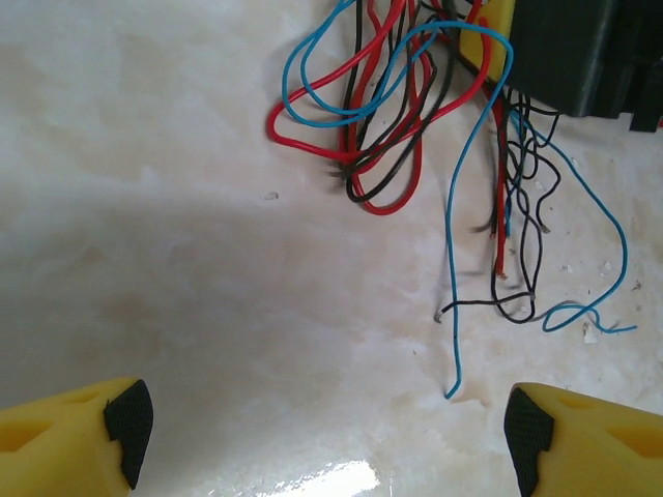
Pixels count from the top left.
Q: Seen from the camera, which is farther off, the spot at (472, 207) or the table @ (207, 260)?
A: spot at (472, 207)
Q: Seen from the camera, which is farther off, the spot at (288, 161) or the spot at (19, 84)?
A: spot at (288, 161)
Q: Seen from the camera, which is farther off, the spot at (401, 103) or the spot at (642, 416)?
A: spot at (401, 103)
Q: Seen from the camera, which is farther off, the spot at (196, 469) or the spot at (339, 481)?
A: spot at (339, 481)
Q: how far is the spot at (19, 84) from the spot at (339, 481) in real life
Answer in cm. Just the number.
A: 17
